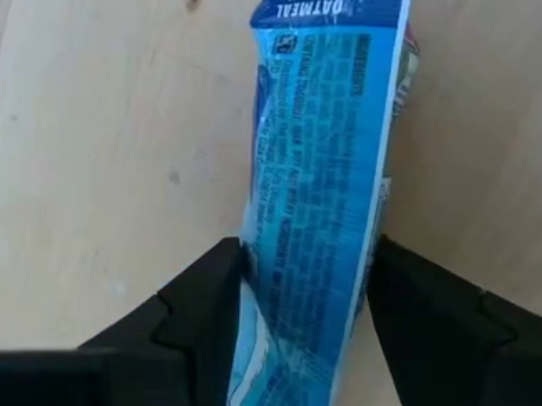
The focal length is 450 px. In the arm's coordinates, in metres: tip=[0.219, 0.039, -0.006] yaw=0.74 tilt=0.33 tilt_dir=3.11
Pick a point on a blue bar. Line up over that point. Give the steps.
Blue bar: pixel (317, 167)
Spot straight below the gripper: (299, 250)
Offset right in the image ≈ 0.007 m
Offset up in the image ≈ 0.022 m
Image right, in the arm's axes = (cos(yaw), sin(yaw)) = (cos(0.74), sin(0.74)) = (0.738, 0.674)
Image up, in the arm's axes = (-sin(yaw), cos(yaw)) = (-0.674, 0.738)
Move = offset right × image right + offset up × image up = 0.007 × (0.738, 0.674) + 0.022 × (-0.674, 0.738) = (-0.010, 0.021) m
New position = tip + move = (0.219, 0.039) + (-0.010, 0.021) = (0.209, 0.060) m
Length of the move = √((-0.010)² + 0.021²) = 0.023 m
Already lined up (within 0.02 m)? 0.023 ≥ 0.02, so no
